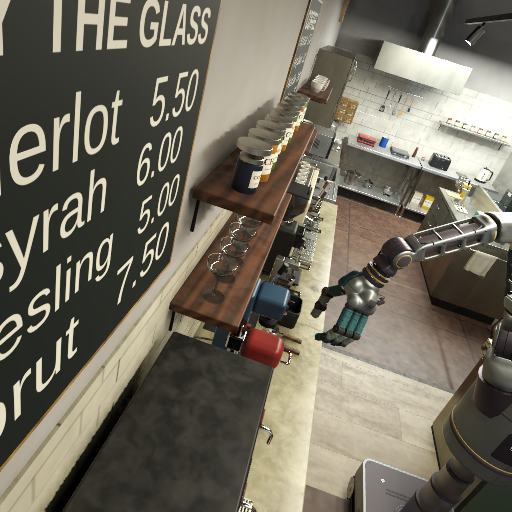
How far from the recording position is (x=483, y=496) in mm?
2345

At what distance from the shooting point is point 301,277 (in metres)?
2.800

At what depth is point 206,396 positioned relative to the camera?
3.560ft

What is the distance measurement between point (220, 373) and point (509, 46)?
707.4 cm

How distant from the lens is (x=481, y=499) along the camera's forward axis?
2353mm

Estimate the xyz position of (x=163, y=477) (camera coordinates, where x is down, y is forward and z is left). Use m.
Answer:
(0.464, 0.882, 0.194)

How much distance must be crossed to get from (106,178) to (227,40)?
55.6 cm

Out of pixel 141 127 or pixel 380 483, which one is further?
pixel 380 483

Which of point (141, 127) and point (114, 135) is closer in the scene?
point (114, 135)

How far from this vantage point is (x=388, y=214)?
6988 millimetres

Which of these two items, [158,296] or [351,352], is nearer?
[158,296]

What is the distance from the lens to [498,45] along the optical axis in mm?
6131

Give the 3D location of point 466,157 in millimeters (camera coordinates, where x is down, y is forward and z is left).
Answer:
(-1616, 6906, -3453)

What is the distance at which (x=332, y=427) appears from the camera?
296.4 cm

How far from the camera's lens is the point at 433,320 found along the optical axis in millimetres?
4542

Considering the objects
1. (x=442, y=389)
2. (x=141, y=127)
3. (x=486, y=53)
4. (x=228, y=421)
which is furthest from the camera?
(x=486, y=53)

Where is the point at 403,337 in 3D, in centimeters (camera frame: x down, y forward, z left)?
(79.8, 412.3, -144.5)

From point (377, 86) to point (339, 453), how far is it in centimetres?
576.4

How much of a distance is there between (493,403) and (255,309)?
3.215 ft

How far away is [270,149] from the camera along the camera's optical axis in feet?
3.548

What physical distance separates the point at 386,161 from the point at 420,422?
500.7 centimetres

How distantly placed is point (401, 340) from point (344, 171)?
160.41 inches

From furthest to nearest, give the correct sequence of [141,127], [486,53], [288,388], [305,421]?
[486,53], [288,388], [305,421], [141,127]
